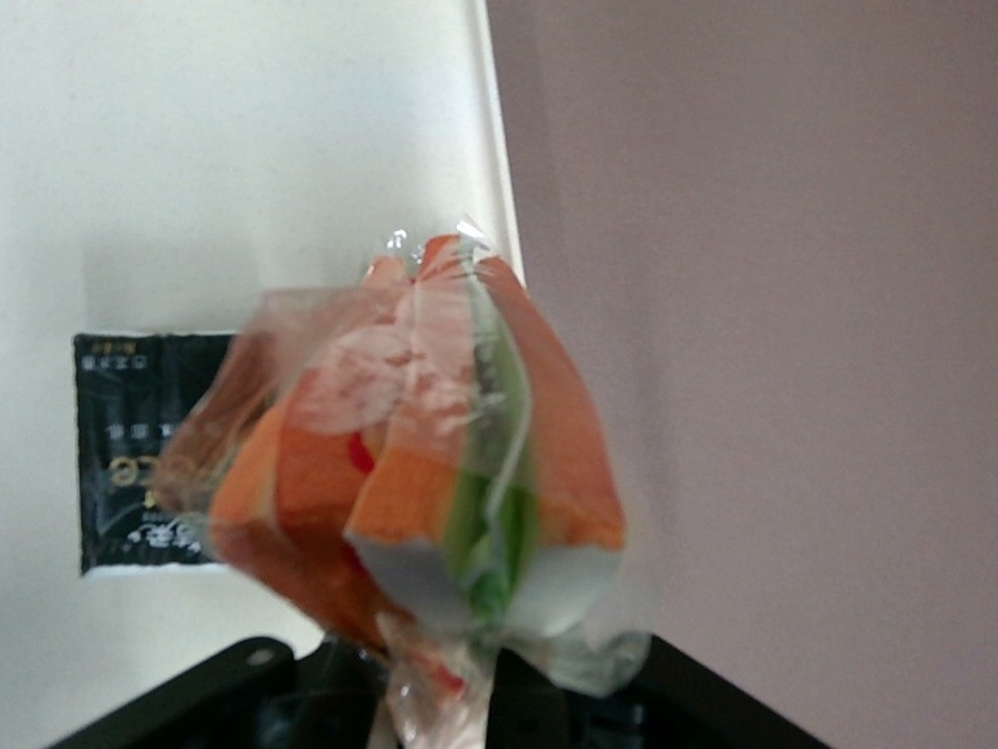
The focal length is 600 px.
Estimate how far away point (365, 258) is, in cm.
20.8
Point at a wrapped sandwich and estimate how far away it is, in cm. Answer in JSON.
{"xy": [418, 470], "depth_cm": 10.0}
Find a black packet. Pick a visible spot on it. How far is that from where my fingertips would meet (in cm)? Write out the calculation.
Where the fingertips would meet: at (468, 582), depth ≈ 15.5 cm
Black packet: at (133, 453), depth ≈ 17.0 cm
Forward = object depth - fingertip depth = 17.0 - 15.5 = 1.5 cm
Right of the fingertips ≈ -9.6 cm
Down from the fingertips ≈ -3.1 cm
Straight-line distance = sqrt(forward^2 + right^2 + down^2) = sqrt(1.5^2 + (-9.6)^2 + (-3.1)^2) = 10.2 cm
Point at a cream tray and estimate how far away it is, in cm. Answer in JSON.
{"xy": [236, 156], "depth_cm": 20.2}
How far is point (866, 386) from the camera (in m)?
0.237
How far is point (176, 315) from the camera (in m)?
0.200
